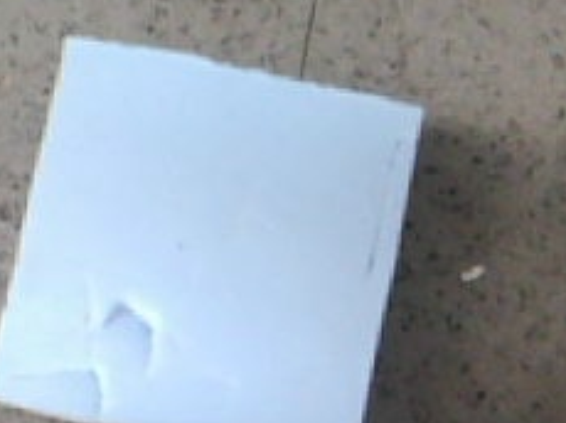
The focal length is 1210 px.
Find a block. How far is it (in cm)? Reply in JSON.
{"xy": [200, 276], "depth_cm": 19.3}
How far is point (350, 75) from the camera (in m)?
0.26
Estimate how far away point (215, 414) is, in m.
0.19
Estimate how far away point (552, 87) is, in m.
0.26
